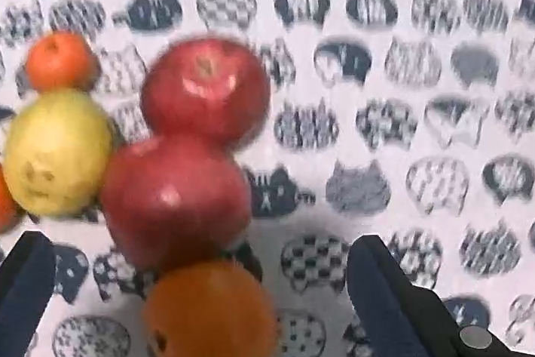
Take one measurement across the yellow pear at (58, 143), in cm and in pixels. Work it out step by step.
Real size ≈ 6.8 cm
Endpoints: (37, 215), (75, 91)
Size in the image = √((75 − 37)² + (215 − 91)²) = 130 px
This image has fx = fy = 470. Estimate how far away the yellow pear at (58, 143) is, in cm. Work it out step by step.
Distance from the camera = focal length × real size / size in the image = 470 × 6.8 / 130 = 24.6 cm
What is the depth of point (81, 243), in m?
0.26
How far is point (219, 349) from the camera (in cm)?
17.8
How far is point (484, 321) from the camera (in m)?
0.21
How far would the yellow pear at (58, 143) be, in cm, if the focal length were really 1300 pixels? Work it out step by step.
Distance from the camera = focal length × real size / size in the image = 1300 × 6.8 / 130 = 68.0 cm
